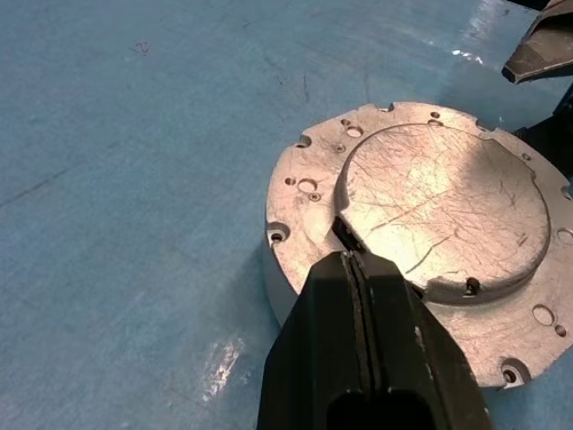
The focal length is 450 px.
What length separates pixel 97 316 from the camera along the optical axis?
0.134 metres

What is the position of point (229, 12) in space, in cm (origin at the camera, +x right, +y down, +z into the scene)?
(-3.2, -11.6, 25.4)

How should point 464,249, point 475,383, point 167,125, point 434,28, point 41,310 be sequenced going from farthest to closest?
point 434,28
point 167,125
point 41,310
point 464,249
point 475,383

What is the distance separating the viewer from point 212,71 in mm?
216

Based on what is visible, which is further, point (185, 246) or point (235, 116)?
point (235, 116)

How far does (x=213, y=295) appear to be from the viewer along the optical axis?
0.469 ft

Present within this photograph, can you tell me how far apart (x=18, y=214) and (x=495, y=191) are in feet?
0.490

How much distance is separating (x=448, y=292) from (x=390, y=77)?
162 mm

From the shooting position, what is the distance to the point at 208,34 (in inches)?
9.28

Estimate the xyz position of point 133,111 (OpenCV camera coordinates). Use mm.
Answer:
(-64, -44, 191)

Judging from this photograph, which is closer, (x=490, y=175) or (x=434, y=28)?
(x=490, y=175)

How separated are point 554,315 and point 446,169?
45 millimetres

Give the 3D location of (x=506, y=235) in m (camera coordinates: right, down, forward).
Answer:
(0.055, 0.005, 0.110)

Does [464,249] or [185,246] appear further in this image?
[185,246]

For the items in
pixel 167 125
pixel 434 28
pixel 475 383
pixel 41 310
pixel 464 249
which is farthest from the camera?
pixel 434 28

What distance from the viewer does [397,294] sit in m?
0.076

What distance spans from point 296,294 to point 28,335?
3.14 inches

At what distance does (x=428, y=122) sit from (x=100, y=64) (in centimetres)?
15.3

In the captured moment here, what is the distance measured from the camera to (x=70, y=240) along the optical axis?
0.487 ft

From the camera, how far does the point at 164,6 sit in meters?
0.247

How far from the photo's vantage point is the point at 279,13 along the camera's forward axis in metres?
0.262

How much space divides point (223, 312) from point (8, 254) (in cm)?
7.0

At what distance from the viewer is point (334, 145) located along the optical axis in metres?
0.135
